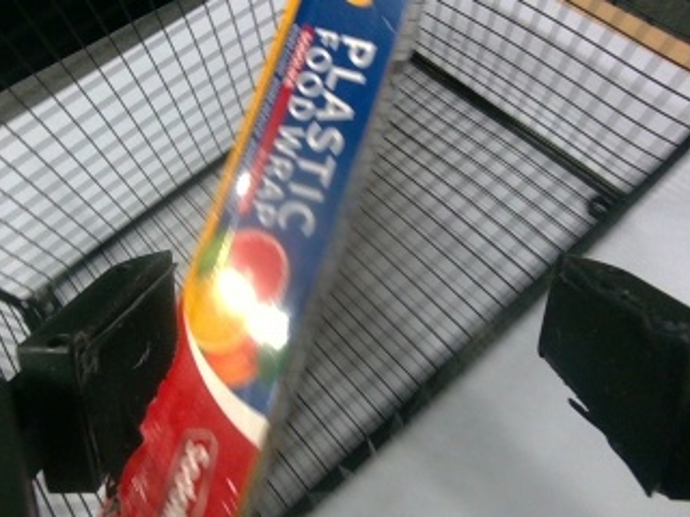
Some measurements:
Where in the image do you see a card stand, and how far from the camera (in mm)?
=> The camera can't see the card stand from here.
What is the depth value of pixel (596, 330) in mm? Reply in plain English.
=> The camera is 81 mm from pixel (596, 330).
